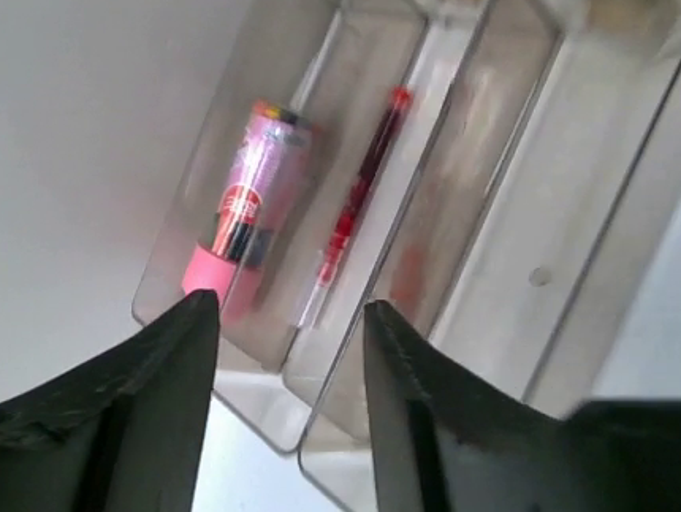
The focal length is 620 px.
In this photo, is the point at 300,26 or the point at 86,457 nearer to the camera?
the point at 86,457

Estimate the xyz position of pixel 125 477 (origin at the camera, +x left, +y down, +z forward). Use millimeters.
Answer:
(30, 30, 85)

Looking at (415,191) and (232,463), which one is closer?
(415,191)

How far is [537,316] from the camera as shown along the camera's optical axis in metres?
0.273

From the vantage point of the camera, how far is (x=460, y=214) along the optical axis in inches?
11.23

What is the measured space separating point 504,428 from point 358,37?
0.330 m

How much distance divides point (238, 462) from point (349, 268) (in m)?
0.134

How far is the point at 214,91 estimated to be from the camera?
0.370 meters

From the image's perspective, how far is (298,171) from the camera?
1.153 ft

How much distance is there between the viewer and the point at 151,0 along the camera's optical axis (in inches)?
12.62

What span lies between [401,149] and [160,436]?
258 mm

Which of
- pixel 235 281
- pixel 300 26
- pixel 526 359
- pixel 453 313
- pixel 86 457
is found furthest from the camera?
pixel 300 26

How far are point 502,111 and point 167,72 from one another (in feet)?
0.613

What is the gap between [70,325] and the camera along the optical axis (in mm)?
382

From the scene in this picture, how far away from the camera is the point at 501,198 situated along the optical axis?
295 mm

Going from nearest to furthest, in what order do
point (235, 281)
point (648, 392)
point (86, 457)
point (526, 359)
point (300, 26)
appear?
point (86, 457) → point (648, 392) → point (526, 359) → point (235, 281) → point (300, 26)

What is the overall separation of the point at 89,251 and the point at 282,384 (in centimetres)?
14.0

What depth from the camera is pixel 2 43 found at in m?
0.284

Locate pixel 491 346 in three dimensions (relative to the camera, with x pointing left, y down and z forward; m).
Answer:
(-0.067, 0.040, 0.283)

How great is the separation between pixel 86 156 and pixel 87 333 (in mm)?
121

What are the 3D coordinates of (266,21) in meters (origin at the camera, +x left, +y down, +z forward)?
(0.044, -0.139, 0.364)

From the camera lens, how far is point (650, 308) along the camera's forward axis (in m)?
0.247

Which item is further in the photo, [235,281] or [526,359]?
[235,281]
